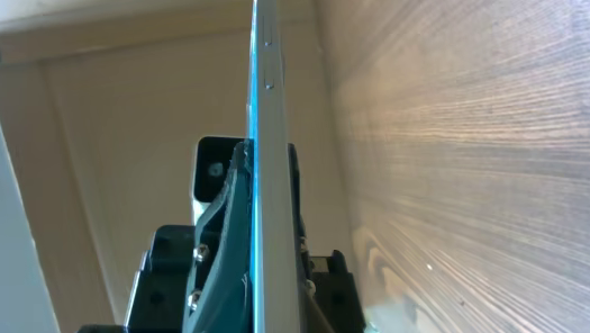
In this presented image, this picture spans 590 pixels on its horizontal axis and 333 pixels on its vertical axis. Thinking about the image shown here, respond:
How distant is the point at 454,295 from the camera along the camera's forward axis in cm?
39.0

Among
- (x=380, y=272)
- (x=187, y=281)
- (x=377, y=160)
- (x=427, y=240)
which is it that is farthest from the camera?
(x=380, y=272)

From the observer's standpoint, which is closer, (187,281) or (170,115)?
(187,281)

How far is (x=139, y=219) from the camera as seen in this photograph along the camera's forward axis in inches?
33.52

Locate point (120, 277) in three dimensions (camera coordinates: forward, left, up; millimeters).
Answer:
(882, 434, -276)

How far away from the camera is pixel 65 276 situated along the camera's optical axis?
0.877 meters

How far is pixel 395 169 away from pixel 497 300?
0.213m

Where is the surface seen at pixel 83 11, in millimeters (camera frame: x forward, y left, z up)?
(762, 462, 339)

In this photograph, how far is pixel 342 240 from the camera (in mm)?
867

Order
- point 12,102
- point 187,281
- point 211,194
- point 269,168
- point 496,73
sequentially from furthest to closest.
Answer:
point 12,102, point 496,73, point 211,194, point 187,281, point 269,168

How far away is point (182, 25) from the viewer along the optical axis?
776 millimetres

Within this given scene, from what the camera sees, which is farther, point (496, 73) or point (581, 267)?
point (496, 73)

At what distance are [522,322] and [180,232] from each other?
0.271 metres

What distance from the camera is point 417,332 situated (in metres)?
0.522

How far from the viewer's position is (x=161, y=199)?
0.842 m

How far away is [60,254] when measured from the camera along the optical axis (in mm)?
864

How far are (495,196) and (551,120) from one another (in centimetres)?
8.4

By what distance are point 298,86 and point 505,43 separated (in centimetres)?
58.0

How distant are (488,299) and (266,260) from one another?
0.322 meters

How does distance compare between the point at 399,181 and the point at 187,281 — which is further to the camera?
the point at 399,181

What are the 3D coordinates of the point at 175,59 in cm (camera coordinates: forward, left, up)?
(78.9, 26.4, 23.8)

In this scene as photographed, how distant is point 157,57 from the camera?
78.7cm

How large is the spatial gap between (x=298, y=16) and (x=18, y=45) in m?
0.626
